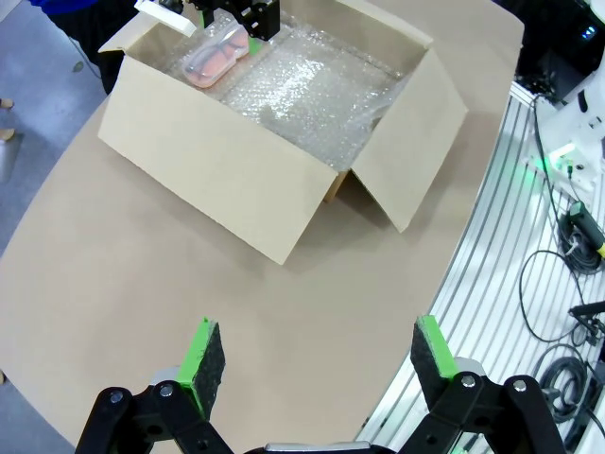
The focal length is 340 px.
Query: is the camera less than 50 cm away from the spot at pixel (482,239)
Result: no
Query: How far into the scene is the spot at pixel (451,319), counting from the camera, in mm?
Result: 576 mm
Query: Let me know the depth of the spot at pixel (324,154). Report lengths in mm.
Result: 471 mm
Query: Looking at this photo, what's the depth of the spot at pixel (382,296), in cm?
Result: 43.4 cm
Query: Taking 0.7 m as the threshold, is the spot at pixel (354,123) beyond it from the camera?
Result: no
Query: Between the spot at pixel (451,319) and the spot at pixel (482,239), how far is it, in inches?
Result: 6.8 in
